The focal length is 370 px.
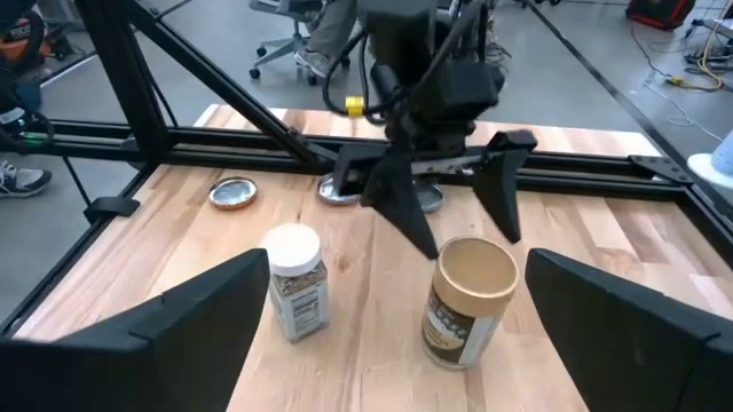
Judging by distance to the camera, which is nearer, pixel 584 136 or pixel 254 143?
pixel 254 143

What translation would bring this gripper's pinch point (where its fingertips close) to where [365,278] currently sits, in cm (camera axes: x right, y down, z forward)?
(-0.9, 6.0, 28.4)

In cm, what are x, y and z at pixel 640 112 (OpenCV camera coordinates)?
(166.2, -54.8, 221.9)

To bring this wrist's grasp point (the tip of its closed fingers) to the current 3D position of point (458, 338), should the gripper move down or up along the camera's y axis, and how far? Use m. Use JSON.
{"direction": "down", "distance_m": 0.084}

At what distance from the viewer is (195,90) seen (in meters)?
2.290

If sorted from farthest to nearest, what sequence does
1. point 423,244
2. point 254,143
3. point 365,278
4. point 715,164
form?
point 715,164 → point 254,143 → point 365,278 → point 423,244

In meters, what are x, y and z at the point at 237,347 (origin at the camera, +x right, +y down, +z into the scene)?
(-0.030, 0.034, 0.088)

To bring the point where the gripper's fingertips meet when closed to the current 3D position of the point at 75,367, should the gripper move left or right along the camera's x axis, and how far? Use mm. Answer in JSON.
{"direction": "left", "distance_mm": 46}

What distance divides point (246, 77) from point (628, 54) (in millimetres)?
2922

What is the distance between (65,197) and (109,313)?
5.320ft

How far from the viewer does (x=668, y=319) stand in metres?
0.064

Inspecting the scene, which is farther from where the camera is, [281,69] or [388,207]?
[281,69]

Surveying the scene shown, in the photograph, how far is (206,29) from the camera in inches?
124.58

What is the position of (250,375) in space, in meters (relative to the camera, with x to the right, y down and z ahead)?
(-0.096, 0.146, 0.315)

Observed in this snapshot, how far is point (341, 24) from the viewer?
7.294ft

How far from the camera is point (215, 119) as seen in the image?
61.8cm

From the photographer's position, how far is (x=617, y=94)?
7.733ft

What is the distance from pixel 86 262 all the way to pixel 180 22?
3.609 meters

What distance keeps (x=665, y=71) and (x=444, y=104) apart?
334.6cm

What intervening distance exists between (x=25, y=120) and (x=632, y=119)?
264.6 cm

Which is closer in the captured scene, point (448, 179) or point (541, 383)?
point (541, 383)

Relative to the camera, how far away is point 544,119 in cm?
213.4

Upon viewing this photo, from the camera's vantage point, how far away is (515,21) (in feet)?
11.369

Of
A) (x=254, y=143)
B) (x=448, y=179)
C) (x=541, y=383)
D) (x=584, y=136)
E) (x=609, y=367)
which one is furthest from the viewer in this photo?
(x=584, y=136)

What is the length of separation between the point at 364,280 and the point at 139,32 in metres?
0.387

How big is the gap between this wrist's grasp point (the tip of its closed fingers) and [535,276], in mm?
38

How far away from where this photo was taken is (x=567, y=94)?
2.392 metres
